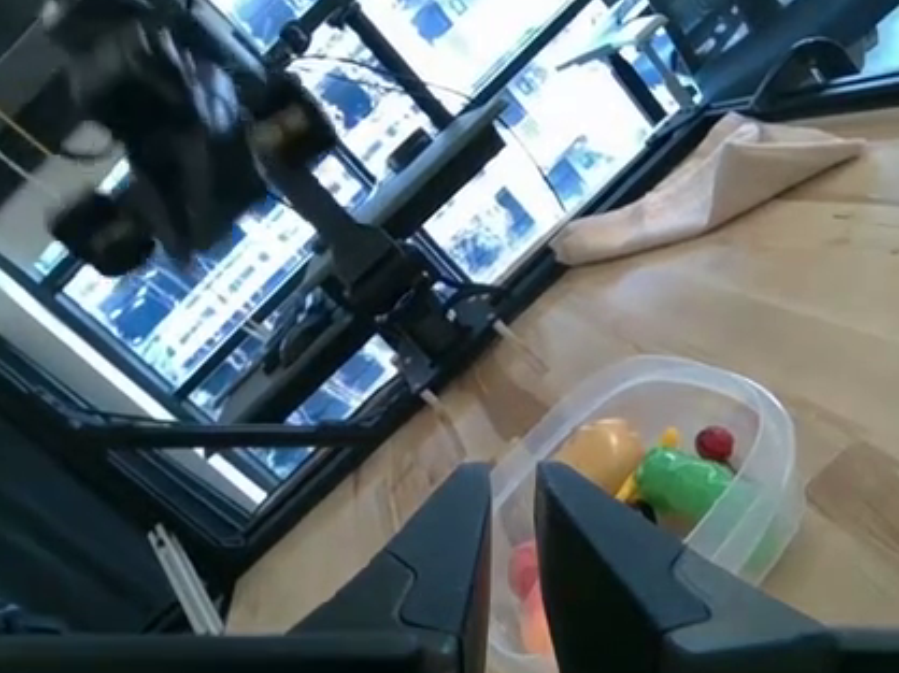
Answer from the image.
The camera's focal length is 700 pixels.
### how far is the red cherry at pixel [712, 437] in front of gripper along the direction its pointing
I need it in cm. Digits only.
22.6

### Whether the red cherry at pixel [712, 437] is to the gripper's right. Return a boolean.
true

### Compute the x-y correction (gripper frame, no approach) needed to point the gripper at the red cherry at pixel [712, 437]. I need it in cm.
right 12.5, then down 10.1

